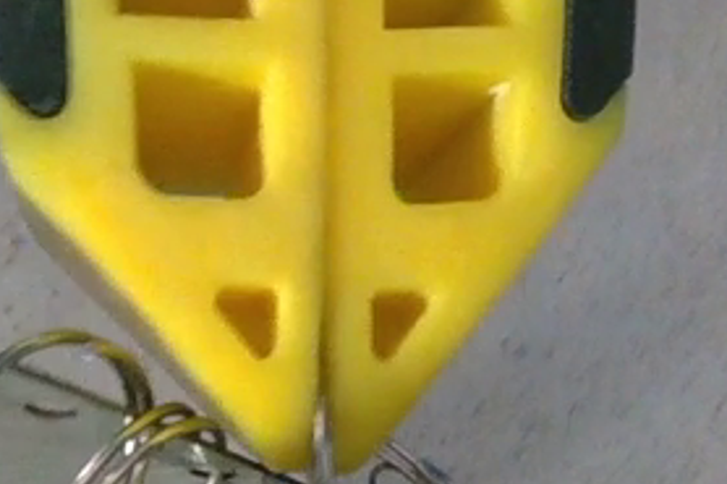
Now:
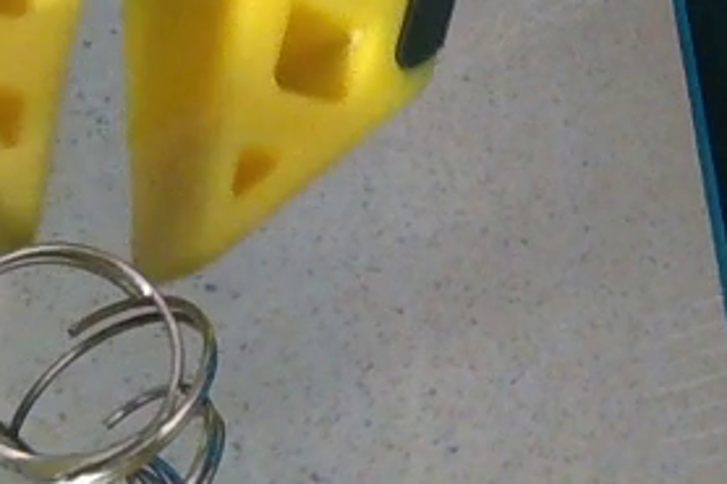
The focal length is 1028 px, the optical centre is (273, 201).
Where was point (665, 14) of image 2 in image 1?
out of view
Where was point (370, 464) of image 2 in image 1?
out of view
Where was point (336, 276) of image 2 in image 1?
[656, 310]
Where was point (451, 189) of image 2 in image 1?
out of view
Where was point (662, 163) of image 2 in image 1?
out of view
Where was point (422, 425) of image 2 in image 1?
out of view
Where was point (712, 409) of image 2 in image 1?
out of view
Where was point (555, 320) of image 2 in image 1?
out of view
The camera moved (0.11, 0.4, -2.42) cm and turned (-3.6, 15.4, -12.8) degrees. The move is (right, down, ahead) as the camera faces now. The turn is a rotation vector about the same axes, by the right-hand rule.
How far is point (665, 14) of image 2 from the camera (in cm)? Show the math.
Same point in image 1: out of view, so can't triangulate
Depth by eye ≈ 77.1 cm
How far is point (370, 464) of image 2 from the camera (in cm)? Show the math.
Same point in image 1: out of view, so can't triangulate
Depth by eye ≈ 42.4 cm
